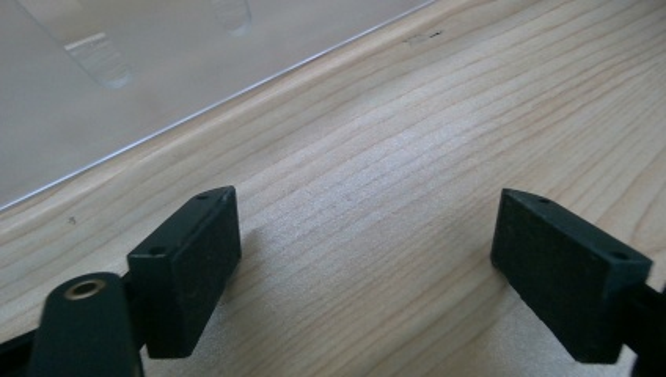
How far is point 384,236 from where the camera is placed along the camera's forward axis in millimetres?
109

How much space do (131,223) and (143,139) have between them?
3.2cm

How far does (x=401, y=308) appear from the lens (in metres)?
0.099

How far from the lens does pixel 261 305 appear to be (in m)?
0.100

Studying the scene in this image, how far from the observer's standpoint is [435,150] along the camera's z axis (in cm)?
12.3

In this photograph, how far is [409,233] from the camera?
11.0cm

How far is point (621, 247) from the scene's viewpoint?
62mm

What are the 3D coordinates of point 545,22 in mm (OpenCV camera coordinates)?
(97, -76, 154)

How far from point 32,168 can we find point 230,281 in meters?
0.074

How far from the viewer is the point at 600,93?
13.4 centimetres

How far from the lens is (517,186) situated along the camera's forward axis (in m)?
0.116

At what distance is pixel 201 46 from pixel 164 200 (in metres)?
0.052

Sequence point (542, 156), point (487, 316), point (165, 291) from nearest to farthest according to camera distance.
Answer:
point (165, 291)
point (487, 316)
point (542, 156)

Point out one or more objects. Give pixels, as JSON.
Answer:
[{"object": "clear plate", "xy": [159, 95]}]

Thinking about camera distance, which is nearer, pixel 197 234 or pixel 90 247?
pixel 197 234

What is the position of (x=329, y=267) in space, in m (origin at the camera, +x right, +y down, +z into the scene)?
(-0.001, 0.024, 0.105)

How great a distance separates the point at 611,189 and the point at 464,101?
5.8cm
